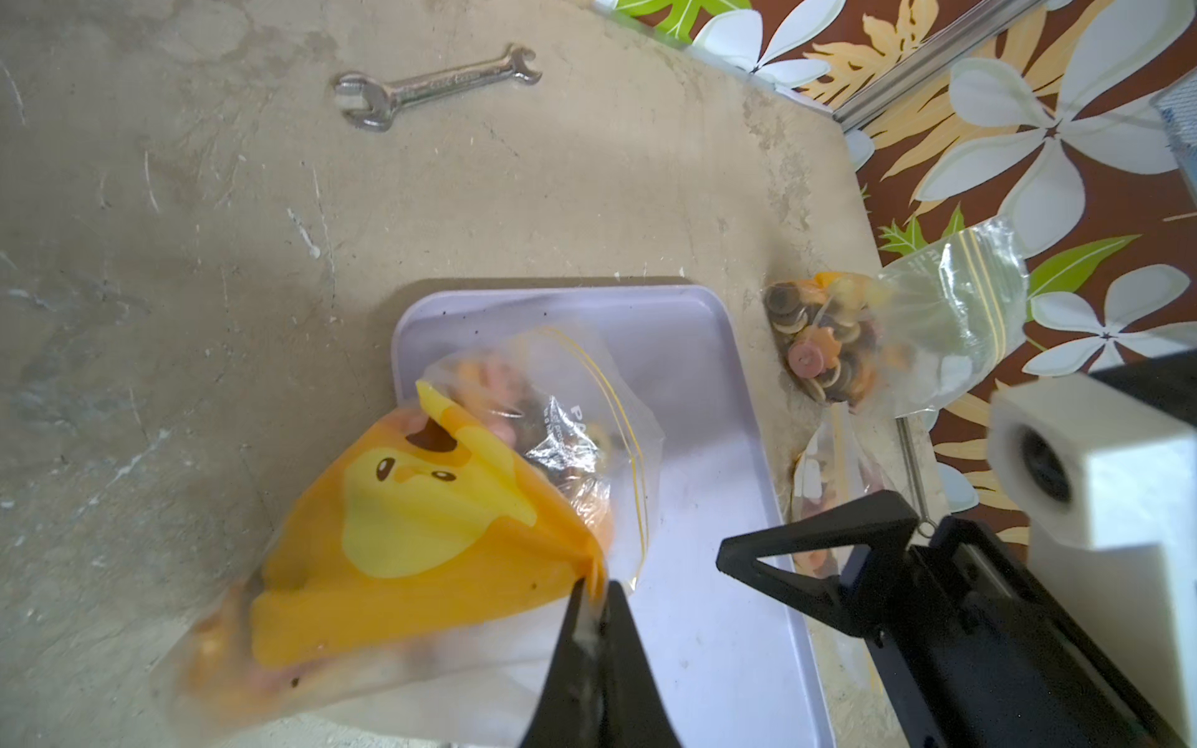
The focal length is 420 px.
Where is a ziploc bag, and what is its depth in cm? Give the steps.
Pixel: (908, 333)
Edges: (889, 264), (932, 409)
Span in pixels = sqrt((932 - 889)**2 + (409 - 264)**2) = 151 px
True span ~ 13.4 cm
Depth = focal length * true span / span in pixels = 420 * 13.4 / 151 = 37.3 cm
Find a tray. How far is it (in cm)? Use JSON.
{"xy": [729, 652], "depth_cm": 30.1}
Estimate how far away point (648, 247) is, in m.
0.344
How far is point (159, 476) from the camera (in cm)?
16.6
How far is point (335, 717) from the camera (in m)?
0.160
